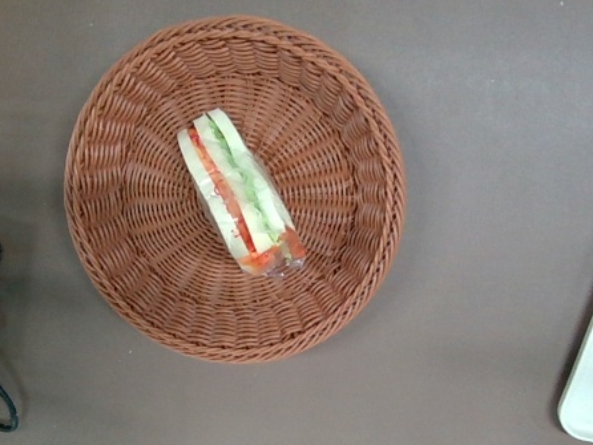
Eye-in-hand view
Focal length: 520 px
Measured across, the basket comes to 0.289m.
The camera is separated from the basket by 0.490m.
